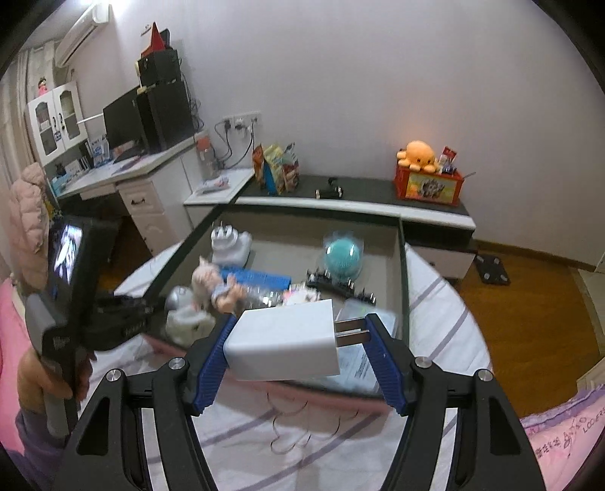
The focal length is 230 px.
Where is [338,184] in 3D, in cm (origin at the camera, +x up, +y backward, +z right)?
(37.6, -113.2, 20.7)

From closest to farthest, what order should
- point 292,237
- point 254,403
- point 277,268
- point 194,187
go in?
point 254,403
point 277,268
point 292,237
point 194,187

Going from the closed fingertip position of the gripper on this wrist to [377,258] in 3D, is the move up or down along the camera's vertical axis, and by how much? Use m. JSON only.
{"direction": "up", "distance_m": 0.038}

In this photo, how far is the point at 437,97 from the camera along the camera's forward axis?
78.7cm

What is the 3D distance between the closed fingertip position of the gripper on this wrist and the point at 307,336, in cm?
3.7

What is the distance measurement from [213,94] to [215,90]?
27 millimetres

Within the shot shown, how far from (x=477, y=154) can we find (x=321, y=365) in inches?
55.74

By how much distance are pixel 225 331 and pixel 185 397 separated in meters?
0.040

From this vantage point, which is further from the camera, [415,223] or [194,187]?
[194,187]

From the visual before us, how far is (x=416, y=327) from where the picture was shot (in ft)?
0.748

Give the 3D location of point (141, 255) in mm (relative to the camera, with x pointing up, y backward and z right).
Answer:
(27, -1551, -1232)

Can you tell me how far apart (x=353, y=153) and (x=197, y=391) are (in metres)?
1.271

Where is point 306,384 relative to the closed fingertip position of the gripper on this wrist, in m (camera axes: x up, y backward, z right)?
(-0.055, -0.023, 0.005)

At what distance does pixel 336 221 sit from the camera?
12.65 inches

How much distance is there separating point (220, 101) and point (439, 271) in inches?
59.31

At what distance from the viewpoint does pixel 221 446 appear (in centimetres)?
15.4

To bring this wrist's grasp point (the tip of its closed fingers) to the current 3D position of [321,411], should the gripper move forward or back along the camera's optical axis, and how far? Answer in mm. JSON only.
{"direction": "forward", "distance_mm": 49}

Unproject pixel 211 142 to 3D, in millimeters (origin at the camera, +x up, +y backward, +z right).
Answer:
(710, -1233, -530)

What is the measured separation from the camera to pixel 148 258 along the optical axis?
4.958ft

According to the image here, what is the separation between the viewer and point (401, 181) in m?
0.996

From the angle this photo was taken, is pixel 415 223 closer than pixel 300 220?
No

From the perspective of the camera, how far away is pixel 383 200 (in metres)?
1.010

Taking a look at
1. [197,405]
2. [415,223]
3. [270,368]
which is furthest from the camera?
[415,223]

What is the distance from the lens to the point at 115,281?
1358 millimetres

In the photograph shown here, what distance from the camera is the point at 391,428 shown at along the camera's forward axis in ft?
0.508

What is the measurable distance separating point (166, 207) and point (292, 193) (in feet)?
2.082

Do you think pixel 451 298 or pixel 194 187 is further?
pixel 194 187
